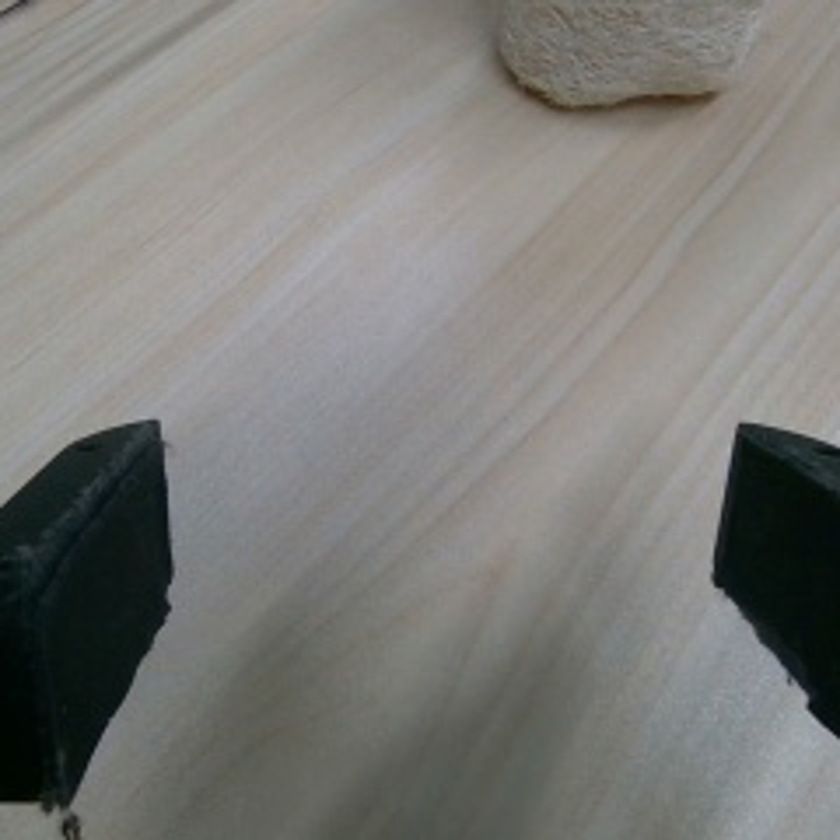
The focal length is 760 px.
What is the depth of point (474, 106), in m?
0.181
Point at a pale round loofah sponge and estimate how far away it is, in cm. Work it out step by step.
Pixel: (593, 50)
Endpoints: (502, 54), (747, 54)
Size in pixels = 747 - 502 = 245 px
Real size ≈ 5.4 cm
Depth = focal length * real size / size in pixels = 760 * 5.4 / 245 = 16.8 cm
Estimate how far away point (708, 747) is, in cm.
12.0
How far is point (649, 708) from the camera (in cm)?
12.3
